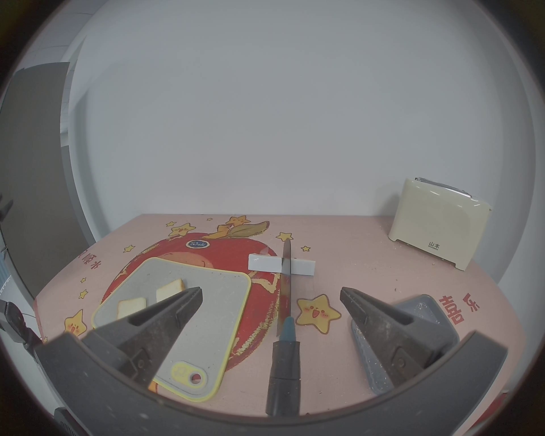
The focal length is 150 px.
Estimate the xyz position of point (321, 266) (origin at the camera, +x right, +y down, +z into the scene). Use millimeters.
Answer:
(93, 90, 261)

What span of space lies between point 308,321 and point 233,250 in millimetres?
207

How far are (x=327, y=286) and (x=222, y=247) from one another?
23.5 cm

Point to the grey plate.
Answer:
(423, 309)

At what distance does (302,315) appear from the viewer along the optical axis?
17.6 cm

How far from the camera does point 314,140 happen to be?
376 mm

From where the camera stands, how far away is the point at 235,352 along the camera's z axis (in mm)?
131

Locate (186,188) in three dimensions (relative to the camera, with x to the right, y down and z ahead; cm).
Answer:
(-29.8, -10.4, 47.0)

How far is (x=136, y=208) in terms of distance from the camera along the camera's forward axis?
20.86 inches

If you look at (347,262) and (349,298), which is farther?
(347,262)

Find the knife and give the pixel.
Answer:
(285, 272)

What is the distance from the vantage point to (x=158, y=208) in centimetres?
51.6

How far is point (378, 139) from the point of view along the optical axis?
13.72 inches

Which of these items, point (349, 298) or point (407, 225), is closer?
point (349, 298)

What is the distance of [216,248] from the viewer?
32.0 centimetres

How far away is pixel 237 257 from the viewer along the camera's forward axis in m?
0.293

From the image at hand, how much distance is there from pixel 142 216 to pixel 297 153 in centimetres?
66.6

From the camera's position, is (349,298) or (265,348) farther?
(265,348)

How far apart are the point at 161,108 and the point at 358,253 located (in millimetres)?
726
